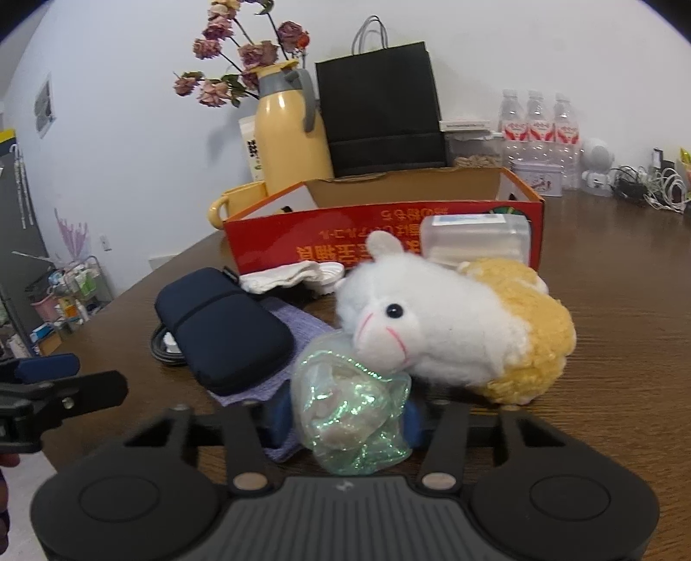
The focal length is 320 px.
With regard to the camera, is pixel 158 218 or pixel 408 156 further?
pixel 158 218

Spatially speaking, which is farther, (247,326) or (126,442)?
(247,326)

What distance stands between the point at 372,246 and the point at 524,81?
724 mm

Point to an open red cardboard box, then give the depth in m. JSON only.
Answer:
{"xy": [345, 224], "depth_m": 0.294}

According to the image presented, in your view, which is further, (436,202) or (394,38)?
(394,38)

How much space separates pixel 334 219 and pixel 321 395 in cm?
21.8

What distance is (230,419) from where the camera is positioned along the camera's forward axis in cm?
8.1

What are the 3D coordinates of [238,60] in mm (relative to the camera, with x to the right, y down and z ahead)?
(-307, -711, 662)

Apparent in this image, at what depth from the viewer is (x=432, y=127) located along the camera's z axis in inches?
21.41

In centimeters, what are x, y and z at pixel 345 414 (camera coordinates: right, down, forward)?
(0.0, 3.5, 10.5)

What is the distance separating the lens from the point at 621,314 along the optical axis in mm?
191

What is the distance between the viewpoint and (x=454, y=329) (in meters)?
0.112

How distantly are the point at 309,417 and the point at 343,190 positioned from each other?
0.461 meters

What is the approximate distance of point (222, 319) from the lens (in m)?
0.216

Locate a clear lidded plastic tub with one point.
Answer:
[475, 235]

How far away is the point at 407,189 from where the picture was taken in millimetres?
469

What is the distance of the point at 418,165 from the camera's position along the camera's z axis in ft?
1.957

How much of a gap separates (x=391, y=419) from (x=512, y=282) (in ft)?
0.272

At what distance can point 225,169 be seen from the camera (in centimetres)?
87.7
